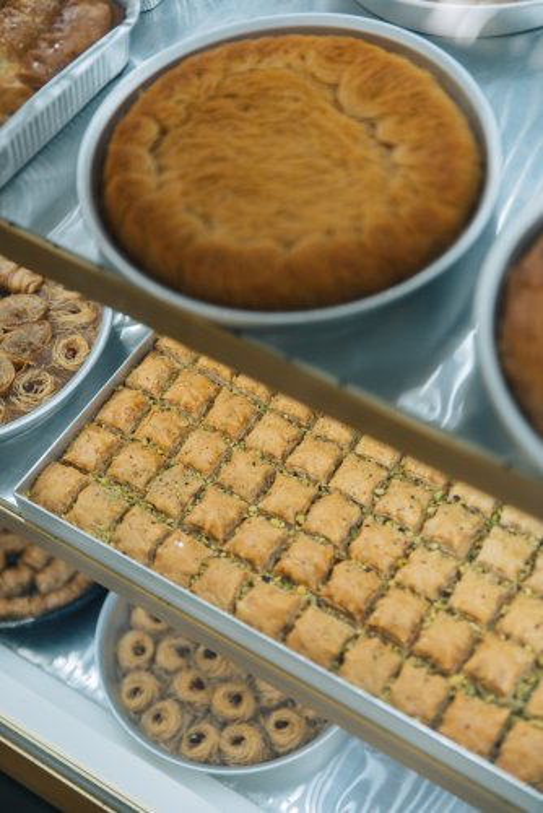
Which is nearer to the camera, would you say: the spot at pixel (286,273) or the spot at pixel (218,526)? spot at pixel (286,273)
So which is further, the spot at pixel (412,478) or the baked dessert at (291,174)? spot at pixel (412,478)
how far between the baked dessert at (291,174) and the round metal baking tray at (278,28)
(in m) 0.17
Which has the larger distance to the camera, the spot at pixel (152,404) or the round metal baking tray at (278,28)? spot at pixel (152,404)
